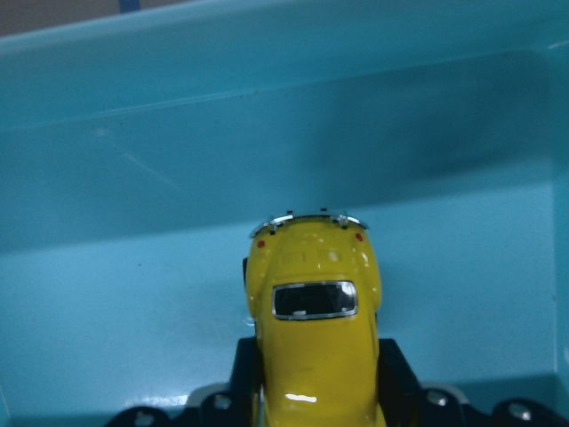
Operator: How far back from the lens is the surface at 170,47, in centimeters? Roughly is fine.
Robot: 11 centimeters.
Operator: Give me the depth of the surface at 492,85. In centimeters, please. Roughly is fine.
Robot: 18 centimeters.
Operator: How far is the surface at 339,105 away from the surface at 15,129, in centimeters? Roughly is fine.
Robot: 16 centimeters.
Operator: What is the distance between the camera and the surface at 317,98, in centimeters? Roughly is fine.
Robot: 19 centimeters.
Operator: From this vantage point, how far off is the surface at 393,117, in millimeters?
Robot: 188 millimeters.
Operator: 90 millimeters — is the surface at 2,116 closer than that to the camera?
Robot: No.
